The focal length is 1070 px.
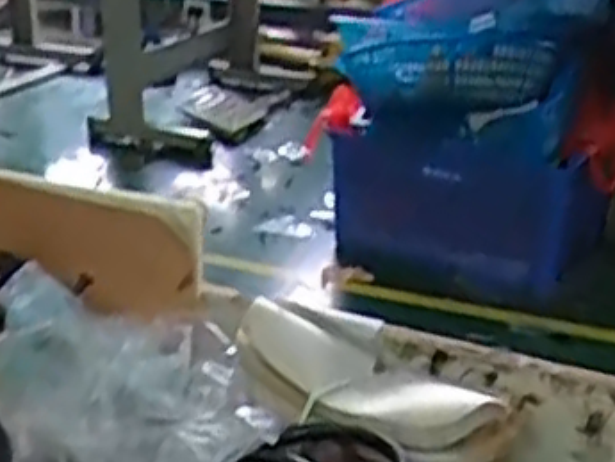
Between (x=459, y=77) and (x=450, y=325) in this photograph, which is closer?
(x=459, y=77)

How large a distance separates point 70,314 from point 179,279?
6.8 centimetres

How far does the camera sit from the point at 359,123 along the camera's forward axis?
7.726 ft

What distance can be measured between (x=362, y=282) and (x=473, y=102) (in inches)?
20.01

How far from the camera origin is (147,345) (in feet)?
2.045

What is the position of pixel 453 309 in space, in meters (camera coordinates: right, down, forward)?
(0.319, 0.171, 2.347)

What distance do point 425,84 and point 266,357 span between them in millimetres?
1619

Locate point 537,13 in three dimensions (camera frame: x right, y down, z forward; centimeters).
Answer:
(39.6, -37.4, 184.9)

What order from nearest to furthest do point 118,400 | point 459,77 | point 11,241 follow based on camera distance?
point 118,400 → point 11,241 → point 459,77

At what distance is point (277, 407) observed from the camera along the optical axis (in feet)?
1.965

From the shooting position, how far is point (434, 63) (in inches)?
83.62

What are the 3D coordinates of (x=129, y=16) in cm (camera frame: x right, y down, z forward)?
(-48.1, -57.8, 289.5)

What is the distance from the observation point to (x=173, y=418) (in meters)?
0.581

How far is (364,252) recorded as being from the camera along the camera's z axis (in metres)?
2.367

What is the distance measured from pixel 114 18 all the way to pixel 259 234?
28.64 inches

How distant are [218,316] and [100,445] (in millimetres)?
131

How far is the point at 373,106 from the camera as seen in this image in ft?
7.564

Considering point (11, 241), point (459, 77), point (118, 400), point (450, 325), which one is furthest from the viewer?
point (450, 325)

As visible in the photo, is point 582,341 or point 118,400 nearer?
point 118,400

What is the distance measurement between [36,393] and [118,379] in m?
0.047

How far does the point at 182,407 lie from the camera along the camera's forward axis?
0.584 meters

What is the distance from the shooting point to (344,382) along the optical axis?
0.599 metres

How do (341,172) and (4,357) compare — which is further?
(341,172)
